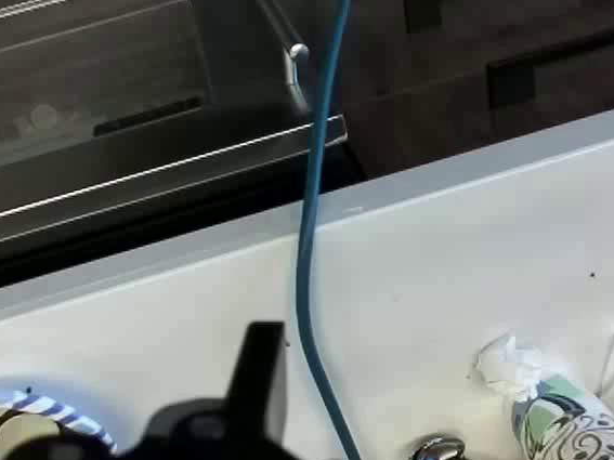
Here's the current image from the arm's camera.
does the patterned paper cup seen at <586, 452> sit further than 30 in away from the lens
(Y/N) N
distance the patterned paper cup seen at <586, 452> and point <509, 119>
No need to be exact. 9 in
Tell me which of point <344, 363> and point <406, 4> is more distant from the lens. Probably point <406, 4>.
What's the range from the camera to point <509, 119>? No need to be exact. Looks like 23 in.
Tell me which of point <501, 274> and point <89, 20> is more distant from the lens. That's point <89, 20>.
How far back from the lens is point <539, 458>? No need to be exact. About 20 in from the camera.
What's the depth to point <285, 100>? No need to be exact. I'd estimate 22 in.
